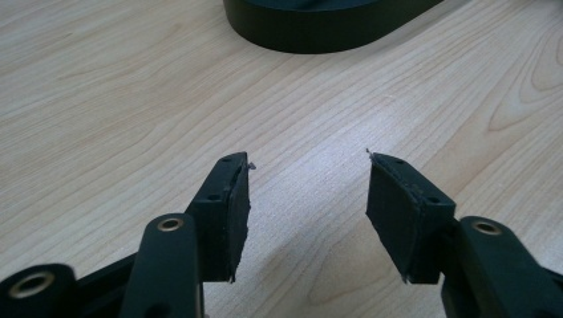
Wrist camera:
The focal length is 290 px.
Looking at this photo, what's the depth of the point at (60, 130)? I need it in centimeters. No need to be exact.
Depth: 18 cm.
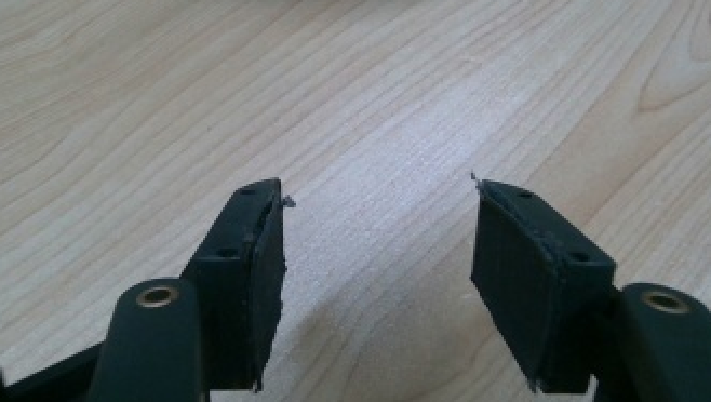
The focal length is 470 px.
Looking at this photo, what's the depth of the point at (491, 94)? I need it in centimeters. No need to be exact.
Depth: 16 cm.
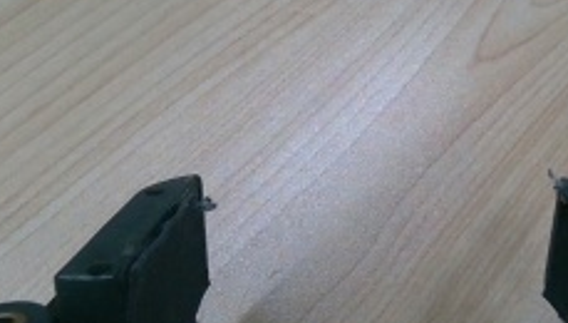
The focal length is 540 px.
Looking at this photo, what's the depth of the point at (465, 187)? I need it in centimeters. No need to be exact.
Depth: 13 cm.
